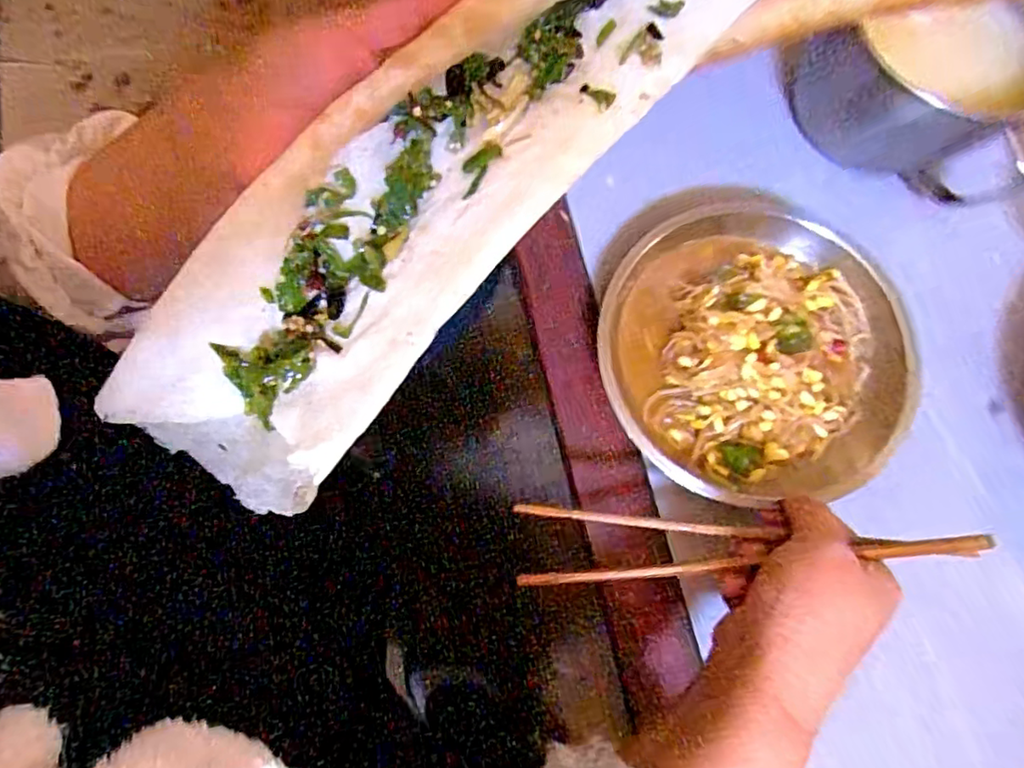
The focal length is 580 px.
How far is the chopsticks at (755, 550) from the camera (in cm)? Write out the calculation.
Edge pixels: (515, 506), (994, 547)
True size ≈ 26.2 cm
Size in pixels = √((994 − 515)² + (547 − 506)²) = 481 px
Depth = focal length × true size / size in pixels = 580 × 26.2 / 481 = 31.6 cm
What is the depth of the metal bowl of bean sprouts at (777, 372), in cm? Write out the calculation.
Edge pixels: (596, 350), (918, 350)
True size ≈ 21.2 cm
Size in pixels = 918 − 596 = 322 px
Depth = focal length × true size / size in pixels = 580 × 21.2 / 322 = 38.2 cm
